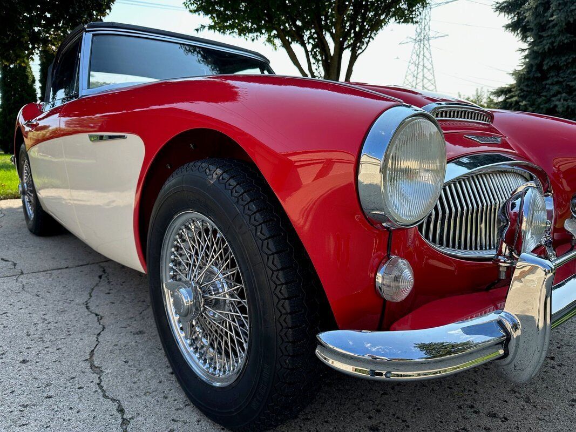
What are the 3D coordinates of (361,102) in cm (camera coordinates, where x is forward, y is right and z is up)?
(118, 20, 30)

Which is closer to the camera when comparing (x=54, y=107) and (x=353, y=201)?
(x=353, y=201)

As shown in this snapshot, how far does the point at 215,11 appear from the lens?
28.0 ft

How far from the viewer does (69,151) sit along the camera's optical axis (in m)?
2.23

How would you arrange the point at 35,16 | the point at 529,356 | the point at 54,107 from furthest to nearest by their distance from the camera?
the point at 35,16 → the point at 54,107 → the point at 529,356

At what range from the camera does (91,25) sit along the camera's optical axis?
8.19 feet

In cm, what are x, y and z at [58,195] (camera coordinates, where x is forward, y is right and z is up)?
(257, -134, 12)

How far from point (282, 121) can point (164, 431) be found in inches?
41.1

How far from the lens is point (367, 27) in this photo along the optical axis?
8.71 meters

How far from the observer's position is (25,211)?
4008 millimetres

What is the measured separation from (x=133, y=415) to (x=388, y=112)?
1.27 m

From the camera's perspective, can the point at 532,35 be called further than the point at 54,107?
Yes

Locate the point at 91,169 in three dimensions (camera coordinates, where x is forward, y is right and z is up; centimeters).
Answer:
(201, -89, 21)

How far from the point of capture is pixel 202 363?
1514 millimetres

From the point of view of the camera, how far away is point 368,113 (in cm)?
112

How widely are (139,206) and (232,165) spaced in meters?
0.59

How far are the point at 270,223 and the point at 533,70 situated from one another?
42.9 feet

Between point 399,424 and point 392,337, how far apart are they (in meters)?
0.61

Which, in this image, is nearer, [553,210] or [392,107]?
[392,107]

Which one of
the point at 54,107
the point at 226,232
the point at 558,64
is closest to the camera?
the point at 226,232

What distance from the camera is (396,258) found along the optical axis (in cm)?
115

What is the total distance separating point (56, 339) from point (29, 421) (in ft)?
1.95

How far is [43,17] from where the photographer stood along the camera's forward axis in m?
8.42
